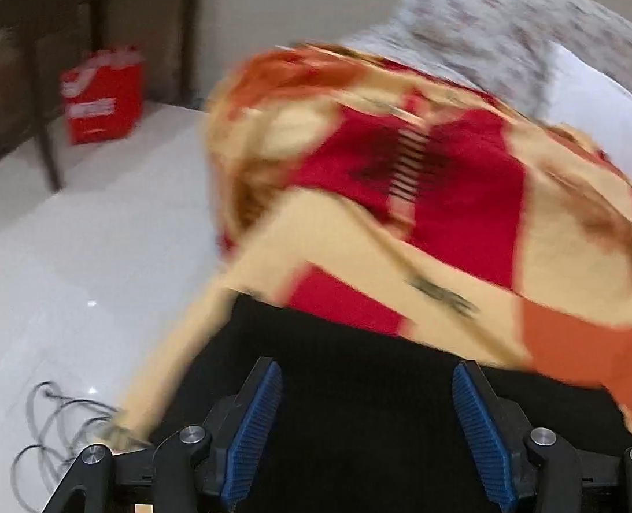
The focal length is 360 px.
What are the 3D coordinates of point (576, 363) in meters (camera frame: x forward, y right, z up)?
(0.226, 0.212, -0.086)

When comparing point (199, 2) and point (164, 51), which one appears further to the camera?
point (164, 51)

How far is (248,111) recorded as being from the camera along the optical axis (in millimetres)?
425

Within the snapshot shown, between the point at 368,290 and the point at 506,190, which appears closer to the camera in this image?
the point at 368,290

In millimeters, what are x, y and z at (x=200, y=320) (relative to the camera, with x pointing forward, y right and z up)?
(229, -79, -41)

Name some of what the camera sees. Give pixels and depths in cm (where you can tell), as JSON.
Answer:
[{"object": "red shopping bag", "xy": [101, 97], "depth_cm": 112.8}, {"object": "pale tiled floor", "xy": [23, 279]}]

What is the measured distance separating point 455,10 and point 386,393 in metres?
0.921

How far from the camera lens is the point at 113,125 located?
1.234m

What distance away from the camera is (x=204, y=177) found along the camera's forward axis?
115.5 centimetres

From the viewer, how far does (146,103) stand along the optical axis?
5.030 feet

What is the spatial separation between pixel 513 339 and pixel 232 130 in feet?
1.294

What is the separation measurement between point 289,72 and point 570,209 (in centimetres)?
40.2

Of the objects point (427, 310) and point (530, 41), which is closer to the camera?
point (427, 310)

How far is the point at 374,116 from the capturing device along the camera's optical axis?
1.134 feet

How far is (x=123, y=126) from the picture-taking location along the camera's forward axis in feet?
4.150

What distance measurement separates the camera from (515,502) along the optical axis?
5.3 centimetres

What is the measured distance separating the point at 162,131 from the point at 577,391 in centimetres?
156.2

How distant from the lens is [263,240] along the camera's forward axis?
0.281 m
